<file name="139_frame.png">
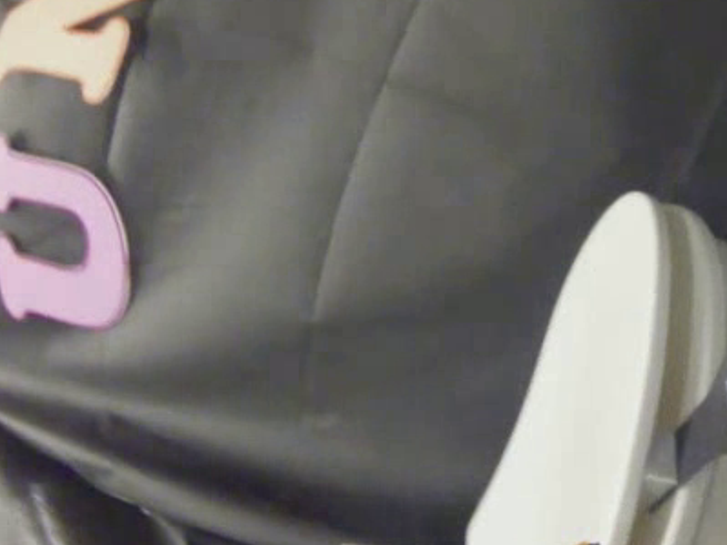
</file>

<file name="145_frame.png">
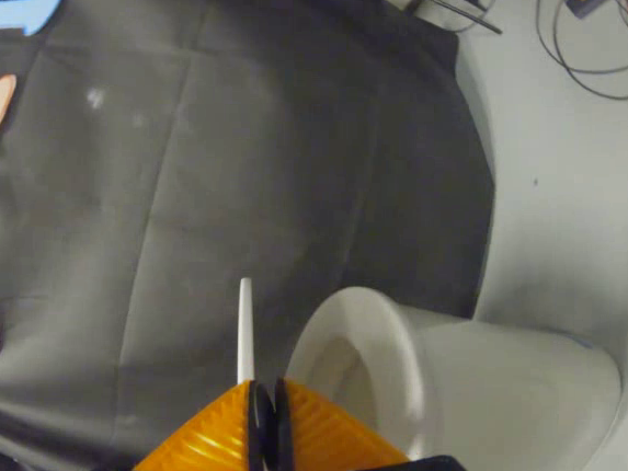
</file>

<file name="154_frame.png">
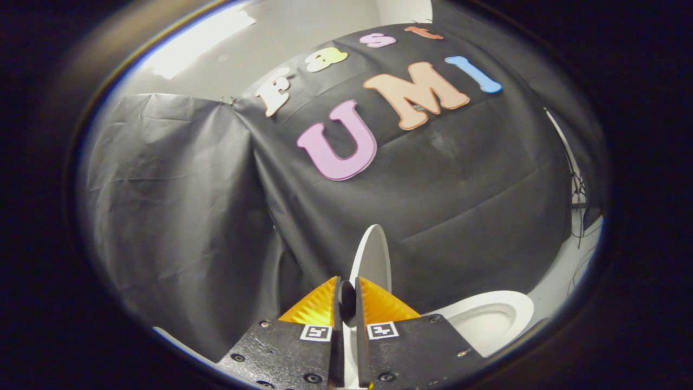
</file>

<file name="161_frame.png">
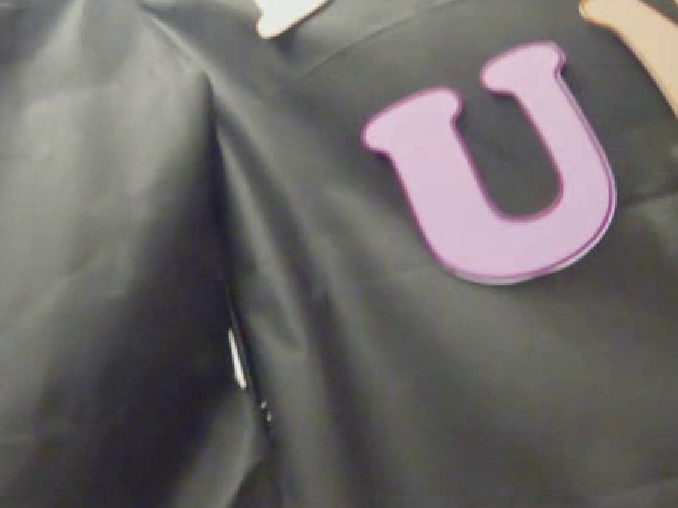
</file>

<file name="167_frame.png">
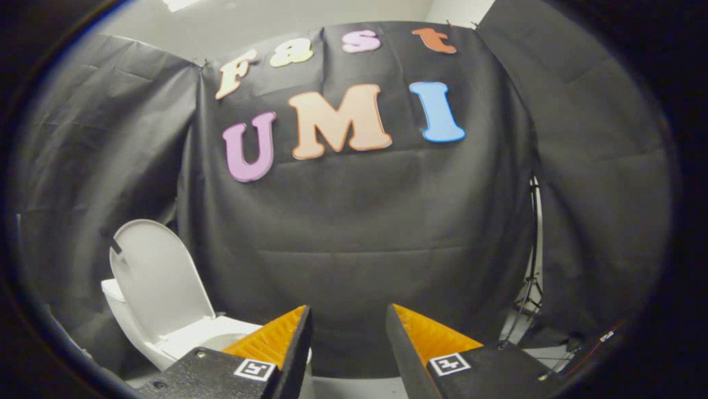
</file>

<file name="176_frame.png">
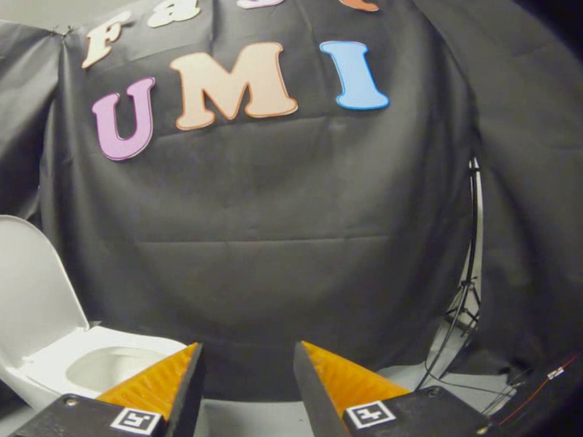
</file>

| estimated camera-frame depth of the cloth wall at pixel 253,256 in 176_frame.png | 74.5cm |
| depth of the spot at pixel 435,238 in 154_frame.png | 56.5cm |
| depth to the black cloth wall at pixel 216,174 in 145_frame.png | 56.7cm |
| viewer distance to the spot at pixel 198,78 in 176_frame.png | 70.2cm |
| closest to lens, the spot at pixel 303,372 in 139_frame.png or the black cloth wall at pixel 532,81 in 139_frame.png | the black cloth wall at pixel 532,81 in 139_frame.png |
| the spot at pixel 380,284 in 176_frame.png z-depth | 76.0cm |
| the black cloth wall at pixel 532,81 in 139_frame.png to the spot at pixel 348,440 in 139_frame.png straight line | 52.5cm |
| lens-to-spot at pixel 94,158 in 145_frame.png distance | 50.9cm |
